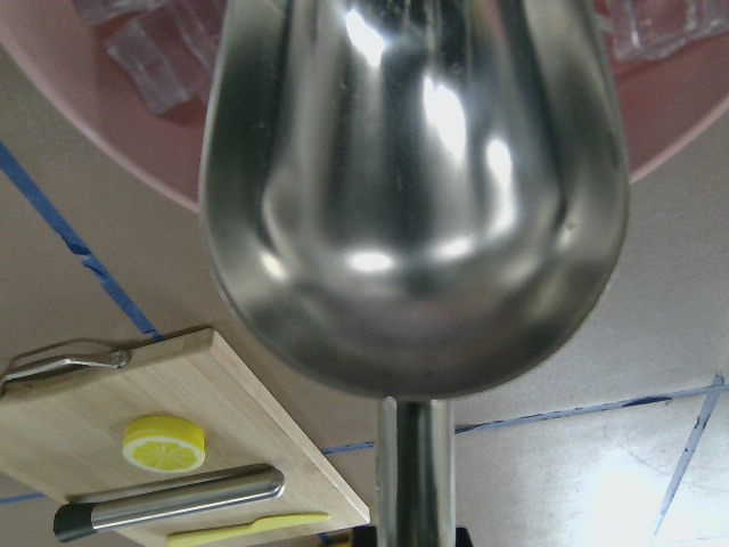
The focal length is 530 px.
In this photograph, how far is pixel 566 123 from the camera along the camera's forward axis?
0.121 metres

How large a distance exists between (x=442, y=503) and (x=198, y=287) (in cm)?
23.9

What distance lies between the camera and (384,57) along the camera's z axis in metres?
0.116

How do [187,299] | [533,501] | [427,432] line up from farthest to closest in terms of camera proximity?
[533,501]
[187,299]
[427,432]

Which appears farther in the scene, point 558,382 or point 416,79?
point 558,382

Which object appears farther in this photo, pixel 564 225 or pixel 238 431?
pixel 238 431

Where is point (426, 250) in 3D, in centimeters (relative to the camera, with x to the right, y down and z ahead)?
(1.4, -0.5, 11.9)

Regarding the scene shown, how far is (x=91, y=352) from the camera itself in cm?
35.7

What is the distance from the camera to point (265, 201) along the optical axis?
122 millimetres

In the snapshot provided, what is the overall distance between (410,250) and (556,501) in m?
0.571

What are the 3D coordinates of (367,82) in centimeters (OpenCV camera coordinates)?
(0.0, -4.2, 11.7)

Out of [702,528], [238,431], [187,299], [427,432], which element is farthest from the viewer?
[702,528]

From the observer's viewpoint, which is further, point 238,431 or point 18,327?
point 238,431

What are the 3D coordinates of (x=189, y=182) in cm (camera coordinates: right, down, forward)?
(-5.6, -2.8, 16.6)

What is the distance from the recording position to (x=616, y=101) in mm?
125

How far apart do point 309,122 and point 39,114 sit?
180mm

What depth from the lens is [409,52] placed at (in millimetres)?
116

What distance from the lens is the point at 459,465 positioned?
0.505 metres

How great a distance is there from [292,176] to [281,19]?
3.5cm

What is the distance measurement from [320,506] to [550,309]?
460mm

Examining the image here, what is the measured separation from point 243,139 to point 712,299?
13.77 inches

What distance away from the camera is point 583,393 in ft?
1.402

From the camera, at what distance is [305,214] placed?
0.121m
